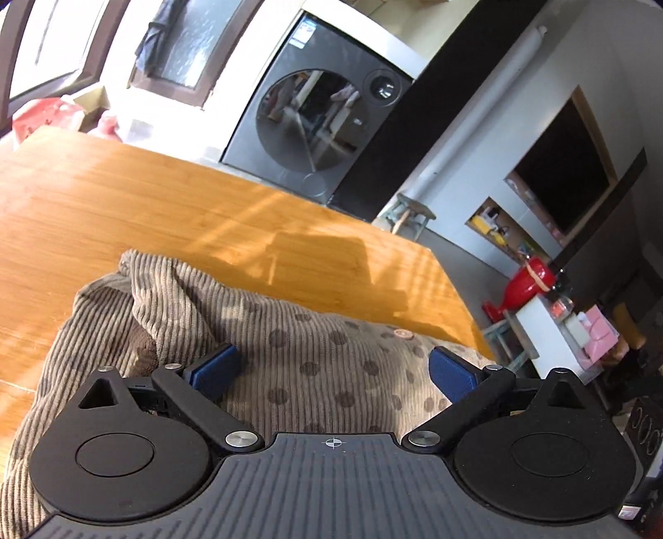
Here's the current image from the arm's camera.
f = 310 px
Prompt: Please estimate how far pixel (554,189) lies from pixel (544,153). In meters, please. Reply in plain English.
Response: It comes to 0.50 m.

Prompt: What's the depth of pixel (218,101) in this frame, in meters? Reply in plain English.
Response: I'd say 1.20 m.

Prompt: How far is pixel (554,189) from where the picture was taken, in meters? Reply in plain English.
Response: It's 2.37 m away.

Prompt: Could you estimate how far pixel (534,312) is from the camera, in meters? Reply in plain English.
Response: 1.50 m.

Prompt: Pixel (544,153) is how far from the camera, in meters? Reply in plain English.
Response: Depth: 2.06 m.

